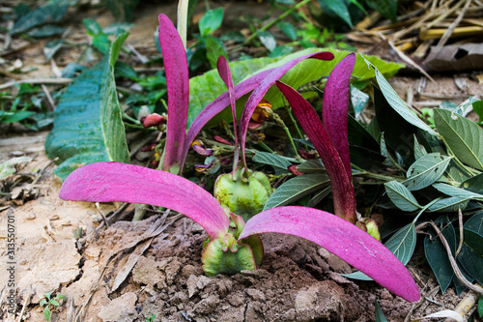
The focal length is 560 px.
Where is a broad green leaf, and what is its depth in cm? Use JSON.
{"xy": [292, 77], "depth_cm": 30.1}
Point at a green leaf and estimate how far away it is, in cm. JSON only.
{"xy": [90, 120], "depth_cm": 33.5}
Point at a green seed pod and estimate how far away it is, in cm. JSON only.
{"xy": [242, 192], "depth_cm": 25.0}
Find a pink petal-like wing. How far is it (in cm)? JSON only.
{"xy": [337, 244], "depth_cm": 20.1}
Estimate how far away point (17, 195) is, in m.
0.295
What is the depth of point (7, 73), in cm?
42.6
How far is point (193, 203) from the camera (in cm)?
22.4
